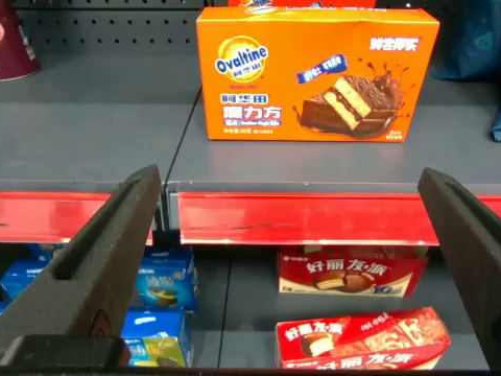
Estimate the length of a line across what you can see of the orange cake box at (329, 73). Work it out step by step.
Physical size ≈ 17.6 cm
Opposite edges: (202, 72), (424, 75)
Size in the image = √((424 − 202)² + (75 − 72)²) = 222 px
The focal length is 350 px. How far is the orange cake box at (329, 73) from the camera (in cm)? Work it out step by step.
Distance from the camera = focal length × physical size / size in the image = 350 × 17.6 / 222 = 27.7 cm
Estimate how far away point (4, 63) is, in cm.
39.3
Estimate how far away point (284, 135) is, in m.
0.303
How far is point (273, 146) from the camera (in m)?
0.302
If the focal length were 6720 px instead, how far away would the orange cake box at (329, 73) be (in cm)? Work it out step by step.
Distance from the camera = focal length × physical size / size in the image = 6720 × 17.6 / 222 = 532.8 cm
